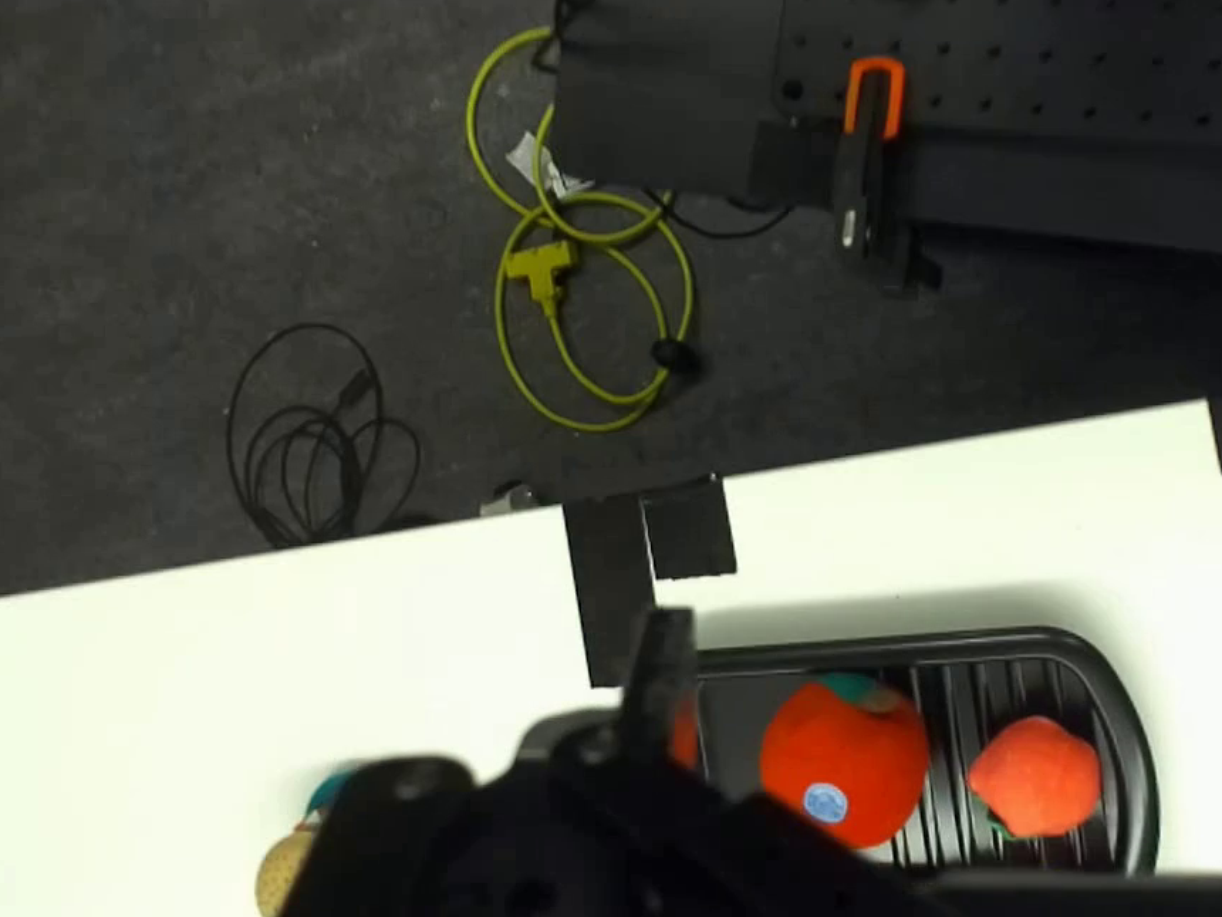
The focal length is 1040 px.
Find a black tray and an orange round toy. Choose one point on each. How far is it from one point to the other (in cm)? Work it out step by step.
Black tray: pixel (983, 680), depth ≈ 50.5 cm
Orange round toy: pixel (844, 751), depth ≈ 47.3 cm
Difference in the image plane ≈ 7.5 cm
Depth difference = 50.5 − 47.3 = 3.2 cm
Straight-line distance = √(difference in the image plane² + depth difference²) = √(7.5² + 3.2²) = 8.2 cm
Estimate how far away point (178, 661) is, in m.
0.722
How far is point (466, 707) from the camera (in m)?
0.639
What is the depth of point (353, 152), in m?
1.656
